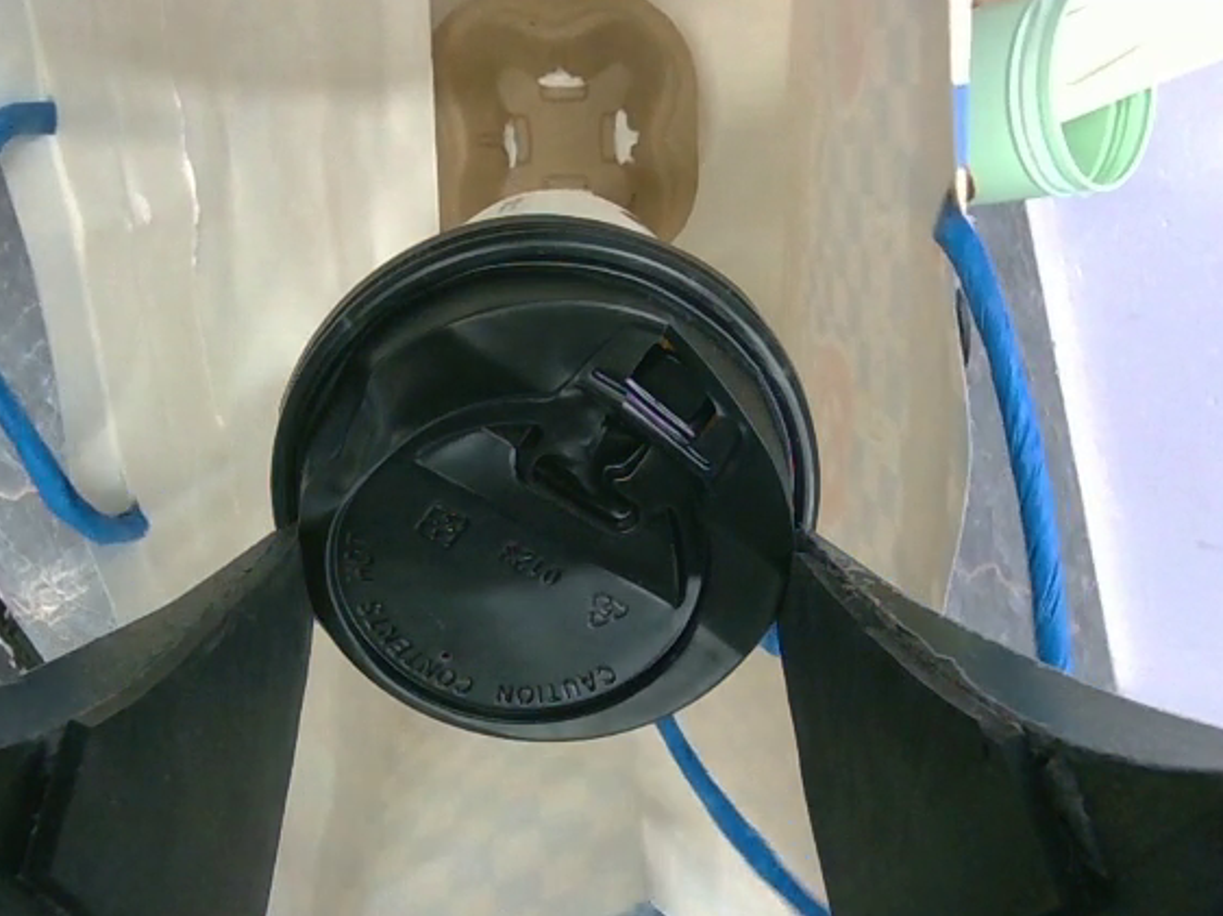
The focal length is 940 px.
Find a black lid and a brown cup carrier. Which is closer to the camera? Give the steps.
Black lid: at (545, 462), depth ≈ 13.5 cm
Brown cup carrier: at (564, 70), depth ≈ 37.2 cm
Compare the depths: 13.5 < 37.2
Closer: black lid
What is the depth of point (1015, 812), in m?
0.07
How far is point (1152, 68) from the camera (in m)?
0.46
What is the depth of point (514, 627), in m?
0.14
